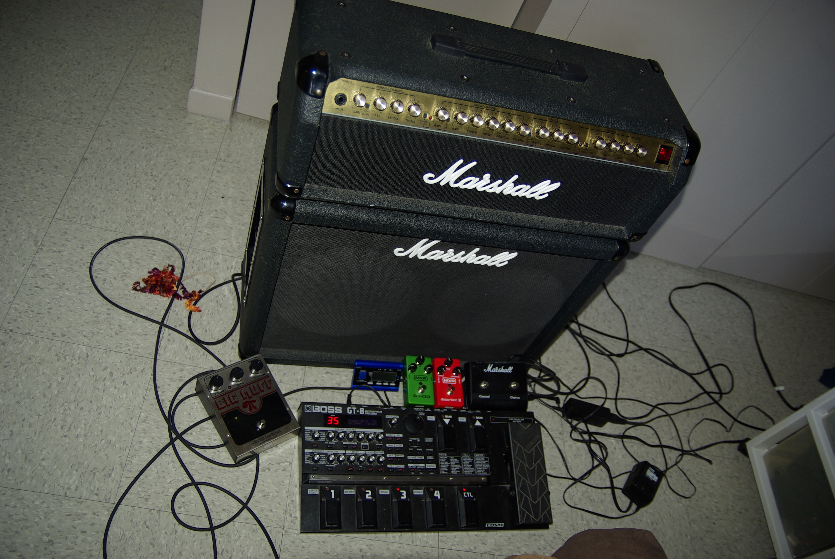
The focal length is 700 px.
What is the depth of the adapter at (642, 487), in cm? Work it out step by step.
Edge pixels: (657, 467), (637, 507)
Physical size: about 10.0 cm
Apparent size = sqrt((657 - 637)^2 + (507 - 467)^2) = 45 px
Distance from the camera = focal length * physical size / apparent size = 700 * 10.0 / 45 = 155.6 cm
